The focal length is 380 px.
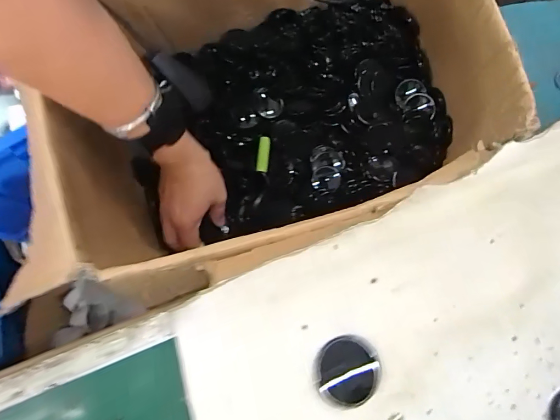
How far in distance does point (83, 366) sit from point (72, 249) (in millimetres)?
79

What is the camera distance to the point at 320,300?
0.250 meters

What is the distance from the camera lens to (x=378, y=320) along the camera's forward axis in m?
0.242

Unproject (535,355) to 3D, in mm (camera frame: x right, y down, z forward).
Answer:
(163, 91, 234)

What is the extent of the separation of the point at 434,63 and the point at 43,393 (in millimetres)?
475

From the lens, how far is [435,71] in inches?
17.26

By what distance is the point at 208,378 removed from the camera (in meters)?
0.251

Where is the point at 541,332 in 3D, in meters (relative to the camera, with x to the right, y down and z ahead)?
(0.168, 0.078, 0.234)

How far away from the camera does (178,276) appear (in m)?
0.298

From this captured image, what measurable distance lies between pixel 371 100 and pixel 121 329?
366mm

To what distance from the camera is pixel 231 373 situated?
25.1 centimetres

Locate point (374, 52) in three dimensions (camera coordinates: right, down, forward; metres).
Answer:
(0.122, -0.202, 0.457)

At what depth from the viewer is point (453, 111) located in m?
0.416

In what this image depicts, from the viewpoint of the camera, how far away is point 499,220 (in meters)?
0.248

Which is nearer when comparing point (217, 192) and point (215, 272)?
point (215, 272)

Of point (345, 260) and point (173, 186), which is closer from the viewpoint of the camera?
point (345, 260)

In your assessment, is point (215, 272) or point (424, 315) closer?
point (424, 315)

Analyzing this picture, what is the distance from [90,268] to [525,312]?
0.297 m

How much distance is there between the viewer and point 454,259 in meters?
0.248

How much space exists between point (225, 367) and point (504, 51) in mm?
321

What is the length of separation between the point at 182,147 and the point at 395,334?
0.250 meters
